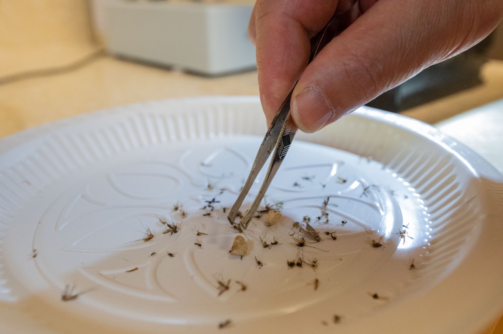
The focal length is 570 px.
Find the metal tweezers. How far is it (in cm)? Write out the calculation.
Position in the image: (277, 138)
Edge pixels: (233, 224), (334, 16)
Span in pixels = sqrt((334 - 233)**2 + (224 - 16)**2) = 231 px
Physical span ~ 8.0 cm
Depth = focal length * physical span / span in pixels = 570 * 8.0 / 231 = 19.7 cm
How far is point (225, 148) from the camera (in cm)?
27.3
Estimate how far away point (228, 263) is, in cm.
18.4
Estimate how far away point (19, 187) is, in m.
0.230
